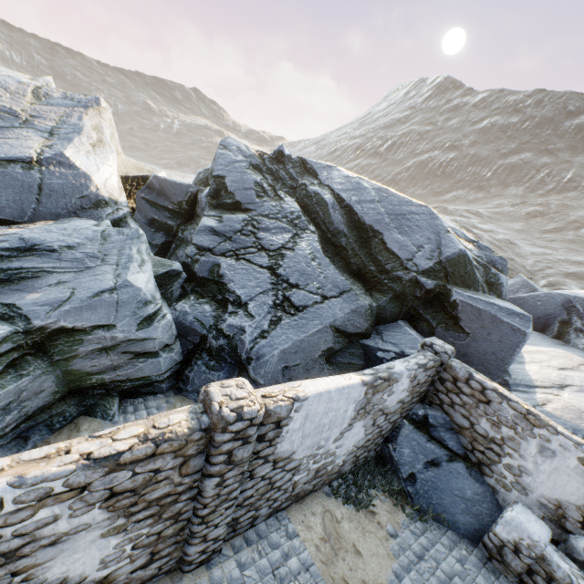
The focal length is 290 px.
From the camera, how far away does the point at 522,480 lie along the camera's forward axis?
20.9ft

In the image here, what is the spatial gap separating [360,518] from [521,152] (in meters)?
84.3

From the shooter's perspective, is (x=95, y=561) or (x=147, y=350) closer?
(x=95, y=561)

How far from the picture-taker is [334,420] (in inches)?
217

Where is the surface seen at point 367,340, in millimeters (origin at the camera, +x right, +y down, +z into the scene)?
(2417, 1567, 9375)

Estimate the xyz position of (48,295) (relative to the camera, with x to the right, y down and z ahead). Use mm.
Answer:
(-5098, 67, 6121)

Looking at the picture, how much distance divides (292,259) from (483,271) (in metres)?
8.44

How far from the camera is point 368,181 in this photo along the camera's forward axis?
1269 cm

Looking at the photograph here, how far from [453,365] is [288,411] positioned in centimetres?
499

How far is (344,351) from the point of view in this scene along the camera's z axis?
9.02 m

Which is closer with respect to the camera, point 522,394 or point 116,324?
point 116,324

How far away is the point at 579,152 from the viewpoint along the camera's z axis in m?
61.0

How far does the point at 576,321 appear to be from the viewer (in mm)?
12359

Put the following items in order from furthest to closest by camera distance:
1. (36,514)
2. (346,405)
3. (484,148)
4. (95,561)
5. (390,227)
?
(484,148)
(390,227)
(346,405)
(95,561)
(36,514)

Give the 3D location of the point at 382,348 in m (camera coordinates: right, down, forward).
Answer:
(2.83, 1.75, 9.09)

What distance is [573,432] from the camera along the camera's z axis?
278 inches

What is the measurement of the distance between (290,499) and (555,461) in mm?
5450

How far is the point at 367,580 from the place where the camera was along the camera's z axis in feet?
17.1

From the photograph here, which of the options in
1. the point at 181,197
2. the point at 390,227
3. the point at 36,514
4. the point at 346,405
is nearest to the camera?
the point at 36,514

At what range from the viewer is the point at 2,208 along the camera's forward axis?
8.21 m

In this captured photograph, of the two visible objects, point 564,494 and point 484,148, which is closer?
point 564,494

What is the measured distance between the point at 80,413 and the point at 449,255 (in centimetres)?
1191

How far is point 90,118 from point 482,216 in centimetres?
5366
